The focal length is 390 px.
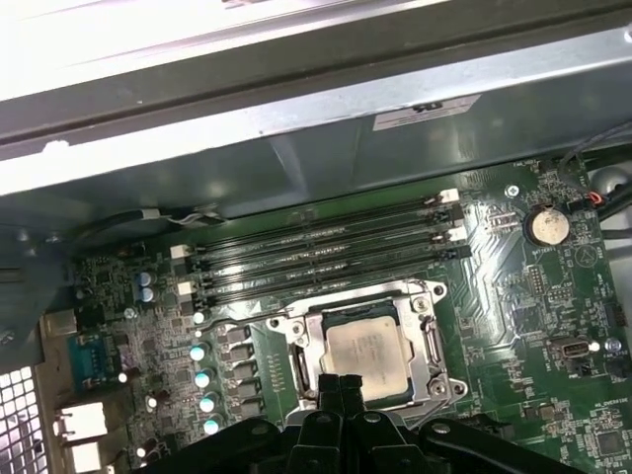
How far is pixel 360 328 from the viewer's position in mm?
213

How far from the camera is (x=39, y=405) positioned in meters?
0.191

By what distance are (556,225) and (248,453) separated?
7.76 inches

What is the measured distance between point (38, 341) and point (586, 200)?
0.296 metres

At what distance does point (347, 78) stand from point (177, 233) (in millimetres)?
176

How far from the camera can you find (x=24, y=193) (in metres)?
0.081

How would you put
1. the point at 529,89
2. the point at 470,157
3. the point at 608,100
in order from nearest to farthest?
the point at 529,89 → the point at 608,100 → the point at 470,157

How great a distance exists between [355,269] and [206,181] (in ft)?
0.335

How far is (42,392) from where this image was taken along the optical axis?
0.193 meters

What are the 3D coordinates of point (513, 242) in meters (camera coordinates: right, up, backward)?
(0.112, -0.001, -0.219)

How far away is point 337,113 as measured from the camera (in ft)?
0.251

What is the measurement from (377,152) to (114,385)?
0.192 meters

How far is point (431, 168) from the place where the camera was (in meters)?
0.200

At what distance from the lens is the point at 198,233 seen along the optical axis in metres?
0.226

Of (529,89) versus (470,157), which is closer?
(529,89)

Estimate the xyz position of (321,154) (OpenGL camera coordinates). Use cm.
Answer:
(0.3, 3.1, -14.0)

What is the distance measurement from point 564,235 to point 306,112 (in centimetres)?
19.5

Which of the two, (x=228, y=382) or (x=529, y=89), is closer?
(x=529, y=89)

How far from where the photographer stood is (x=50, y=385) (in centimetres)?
19.9

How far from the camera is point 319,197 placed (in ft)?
0.715

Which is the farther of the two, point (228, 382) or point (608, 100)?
point (228, 382)

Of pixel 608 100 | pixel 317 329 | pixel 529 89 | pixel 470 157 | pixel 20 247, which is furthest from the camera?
pixel 317 329

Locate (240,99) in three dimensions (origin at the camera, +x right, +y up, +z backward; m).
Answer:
(-0.014, 0.028, -0.077)
